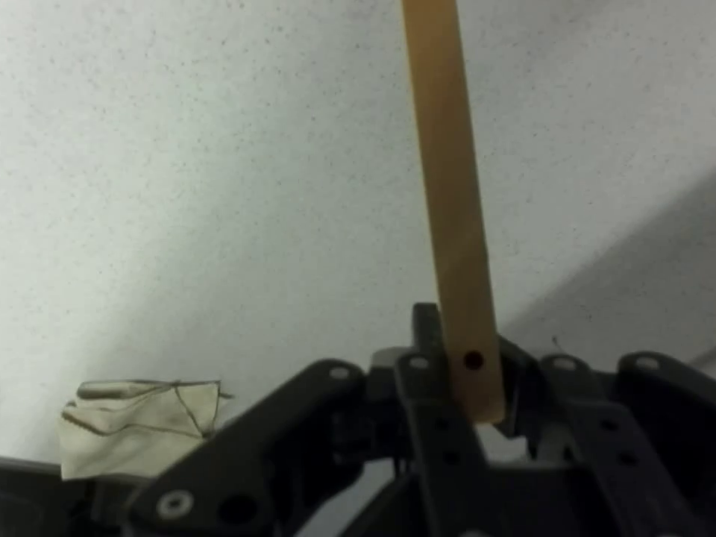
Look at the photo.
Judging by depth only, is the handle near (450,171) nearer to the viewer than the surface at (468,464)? Nope.
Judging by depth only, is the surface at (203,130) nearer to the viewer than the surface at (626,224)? Yep.
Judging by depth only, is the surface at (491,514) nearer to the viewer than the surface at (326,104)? Yep.
